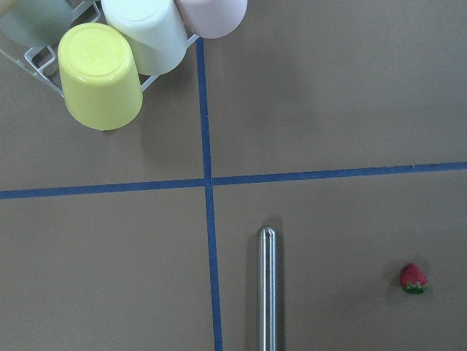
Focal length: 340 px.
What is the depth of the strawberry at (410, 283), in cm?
42.2
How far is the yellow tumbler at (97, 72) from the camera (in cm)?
30.9
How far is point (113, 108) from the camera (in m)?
0.309
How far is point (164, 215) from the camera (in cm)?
42.0
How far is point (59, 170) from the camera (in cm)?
41.8
